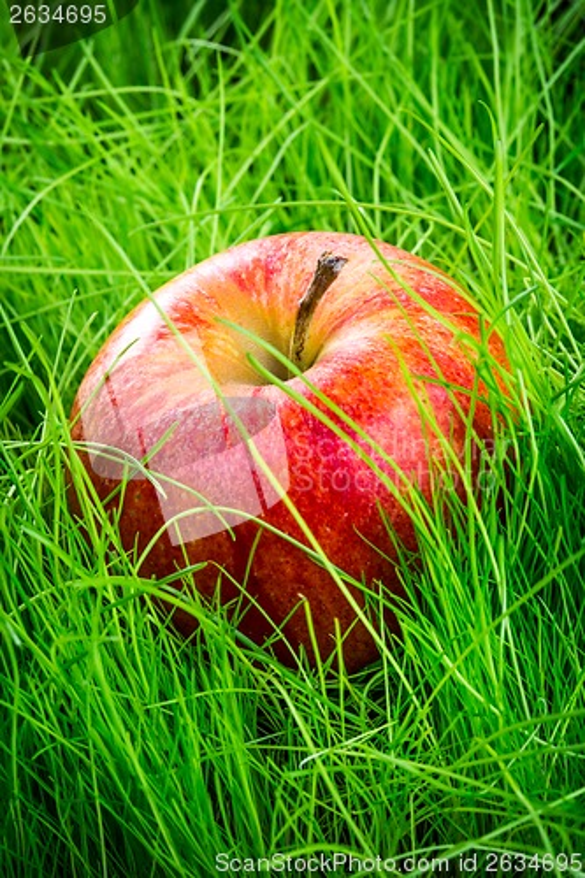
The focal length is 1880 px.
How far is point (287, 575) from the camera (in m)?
0.318
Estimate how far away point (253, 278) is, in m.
0.350
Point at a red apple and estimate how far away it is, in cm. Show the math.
Position in the image: (287, 425)
Opposite edges: (160, 576), (417, 260)
Apparent span = √((417 - 160)² + (576 - 260)²) = 407 px
Physical span ≈ 7.0 cm
Distance from the camera = focal length · physical span / apparent span = 1880 · 7.0 / 407 = 32.3 cm
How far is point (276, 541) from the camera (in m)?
0.316
